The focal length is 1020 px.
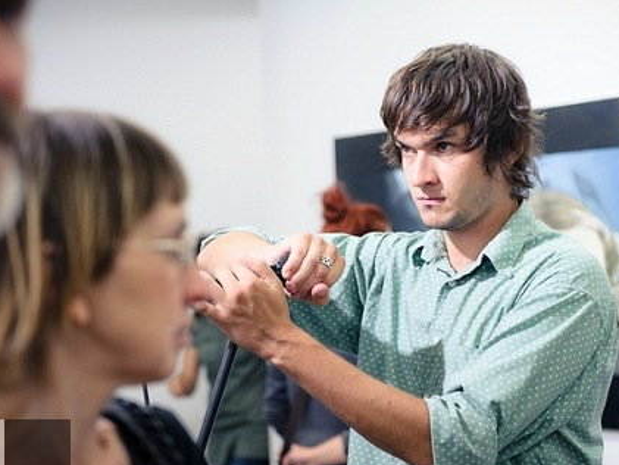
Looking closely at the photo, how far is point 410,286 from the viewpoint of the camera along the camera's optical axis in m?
1.57

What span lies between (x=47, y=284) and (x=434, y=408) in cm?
74

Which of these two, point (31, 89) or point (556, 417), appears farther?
point (556, 417)

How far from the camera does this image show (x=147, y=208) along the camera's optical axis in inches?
29.5

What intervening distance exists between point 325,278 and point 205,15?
0.38 m

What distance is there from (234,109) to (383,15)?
1.64 metres

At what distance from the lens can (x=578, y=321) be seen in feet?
4.56

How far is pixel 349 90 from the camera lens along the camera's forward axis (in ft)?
9.04

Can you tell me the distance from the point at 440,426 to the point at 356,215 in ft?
3.55

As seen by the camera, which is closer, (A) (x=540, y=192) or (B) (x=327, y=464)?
(B) (x=327, y=464)

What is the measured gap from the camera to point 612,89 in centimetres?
262

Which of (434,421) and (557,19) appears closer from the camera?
(434,421)

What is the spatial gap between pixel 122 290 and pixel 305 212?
2.35 m

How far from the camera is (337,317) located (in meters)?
1.62

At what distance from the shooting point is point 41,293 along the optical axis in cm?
70

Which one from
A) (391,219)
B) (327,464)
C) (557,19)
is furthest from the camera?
(391,219)

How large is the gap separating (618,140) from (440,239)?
1213 mm

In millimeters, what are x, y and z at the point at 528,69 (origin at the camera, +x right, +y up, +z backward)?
(594, 440, -2762)

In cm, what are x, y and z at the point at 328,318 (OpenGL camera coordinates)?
(3, -14, -162)

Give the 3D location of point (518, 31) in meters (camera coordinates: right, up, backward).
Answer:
(0.57, 0.54, -2.77)

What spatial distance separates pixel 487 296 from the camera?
1.48 m

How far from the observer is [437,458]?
51.8 inches

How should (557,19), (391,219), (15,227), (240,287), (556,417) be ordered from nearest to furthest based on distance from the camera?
(15,227) < (240,287) < (556,417) < (557,19) < (391,219)
